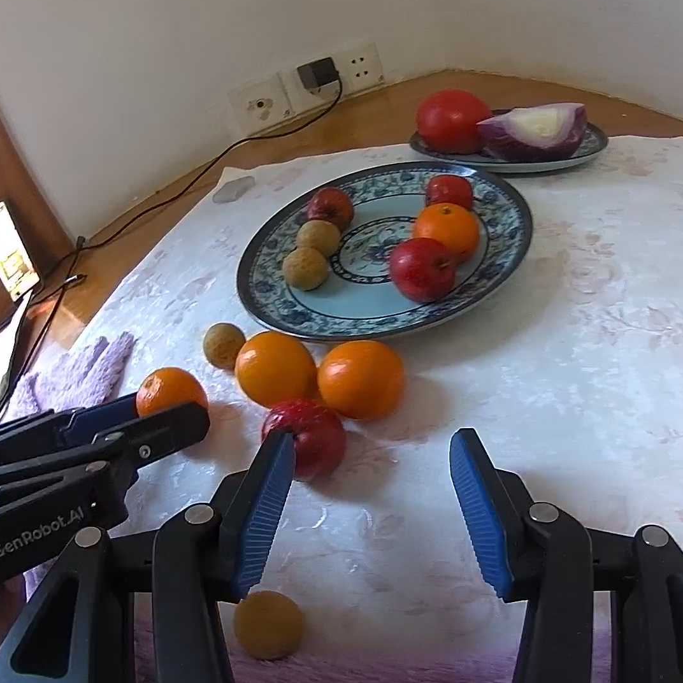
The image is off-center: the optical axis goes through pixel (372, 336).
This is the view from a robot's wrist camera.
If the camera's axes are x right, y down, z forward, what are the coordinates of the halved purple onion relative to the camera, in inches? (4.5, -5.3, 8.4)
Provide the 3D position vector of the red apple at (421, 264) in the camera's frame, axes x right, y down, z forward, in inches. (0.8, -1.3, 6.7)
